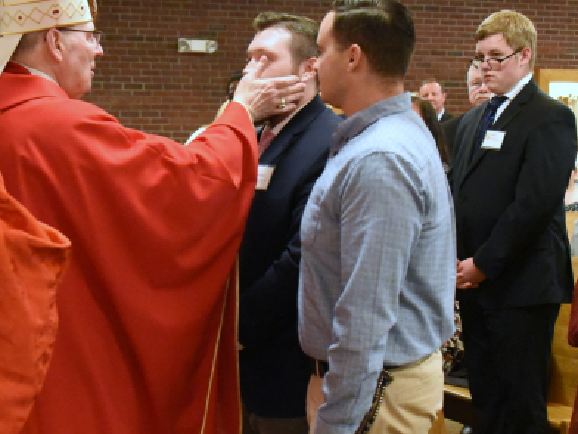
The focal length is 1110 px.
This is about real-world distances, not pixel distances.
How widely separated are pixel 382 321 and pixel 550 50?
10.1 meters

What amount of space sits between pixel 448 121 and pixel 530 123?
2.27 metres

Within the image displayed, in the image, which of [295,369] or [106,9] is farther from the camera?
[106,9]

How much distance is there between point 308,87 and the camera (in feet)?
8.85

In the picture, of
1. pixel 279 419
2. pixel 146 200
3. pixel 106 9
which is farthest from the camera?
pixel 106 9

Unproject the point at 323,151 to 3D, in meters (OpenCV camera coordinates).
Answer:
(0.08, -0.16, 2.66)

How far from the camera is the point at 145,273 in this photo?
2.22 meters

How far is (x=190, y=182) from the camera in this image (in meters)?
2.23

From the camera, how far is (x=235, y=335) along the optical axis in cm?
244

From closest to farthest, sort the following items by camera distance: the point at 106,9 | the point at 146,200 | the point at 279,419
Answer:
1. the point at 146,200
2. the point at 279,419
3. the point at 106,9

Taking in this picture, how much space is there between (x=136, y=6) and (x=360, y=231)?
8.42m

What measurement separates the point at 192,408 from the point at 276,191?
57 centimetres

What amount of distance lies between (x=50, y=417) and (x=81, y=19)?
2.68 ft

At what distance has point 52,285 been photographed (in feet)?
6.09

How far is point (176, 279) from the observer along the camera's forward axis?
2.26 metres

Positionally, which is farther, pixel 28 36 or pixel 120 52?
pixel 120 52

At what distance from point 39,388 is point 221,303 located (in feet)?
2.07

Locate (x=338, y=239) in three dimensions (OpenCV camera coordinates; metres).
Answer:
(0.10, 0.05, 2.28)

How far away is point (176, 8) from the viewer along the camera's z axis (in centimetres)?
1036

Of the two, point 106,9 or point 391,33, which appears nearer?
point 391,33

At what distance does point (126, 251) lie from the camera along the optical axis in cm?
219

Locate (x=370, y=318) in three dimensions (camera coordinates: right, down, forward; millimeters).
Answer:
(158, 196, 2160)

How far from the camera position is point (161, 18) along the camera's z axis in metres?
10.3
